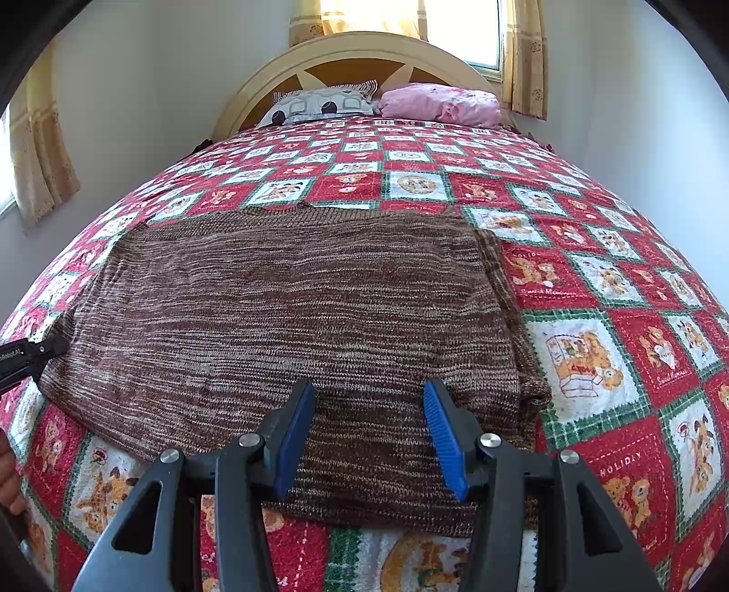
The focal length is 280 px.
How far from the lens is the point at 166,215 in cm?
34.2

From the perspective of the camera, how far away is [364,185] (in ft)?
1.125

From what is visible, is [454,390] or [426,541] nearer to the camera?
[426,541]

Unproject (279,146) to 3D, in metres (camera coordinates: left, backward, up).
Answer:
(0.240, -0.645, 0.458)

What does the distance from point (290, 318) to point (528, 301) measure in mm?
156

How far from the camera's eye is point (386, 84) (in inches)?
46.97

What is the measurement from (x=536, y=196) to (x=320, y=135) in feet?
2.204

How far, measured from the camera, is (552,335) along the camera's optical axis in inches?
5.75

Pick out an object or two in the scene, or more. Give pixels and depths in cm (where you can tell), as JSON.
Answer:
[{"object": "wooden headboard", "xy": [356, 50]}, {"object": "grey patterned pillow", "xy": [319, 107], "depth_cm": 108.9}, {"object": "brown marled knit sweater", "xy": [296, 310], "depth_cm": 15.7}, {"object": "pink pillow", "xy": [442, 105], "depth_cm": 95.7}]

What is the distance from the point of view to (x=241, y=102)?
1261 millimetres

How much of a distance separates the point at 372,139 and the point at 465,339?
0.665 metres

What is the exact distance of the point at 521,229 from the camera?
0.865ft

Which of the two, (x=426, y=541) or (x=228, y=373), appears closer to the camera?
(x=426, y=541)

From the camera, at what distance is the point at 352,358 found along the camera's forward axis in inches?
5.16

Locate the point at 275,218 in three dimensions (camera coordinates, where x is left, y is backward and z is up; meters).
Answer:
(0.087, -0.246, 0.090)

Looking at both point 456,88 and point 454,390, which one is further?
point 456,88

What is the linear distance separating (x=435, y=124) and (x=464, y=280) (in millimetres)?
995

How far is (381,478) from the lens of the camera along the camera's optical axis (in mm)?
93
